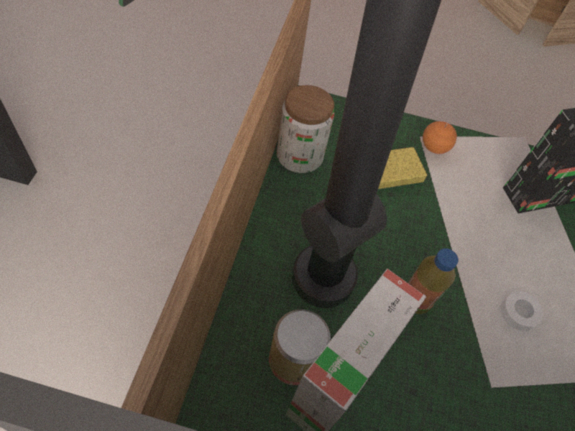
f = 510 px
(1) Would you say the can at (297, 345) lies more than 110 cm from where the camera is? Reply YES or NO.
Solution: NO
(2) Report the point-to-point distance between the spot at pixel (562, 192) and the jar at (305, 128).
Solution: 48 cm
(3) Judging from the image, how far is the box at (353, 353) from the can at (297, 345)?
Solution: 11 cm
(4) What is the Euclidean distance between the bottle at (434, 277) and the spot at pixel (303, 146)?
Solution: 31 cm
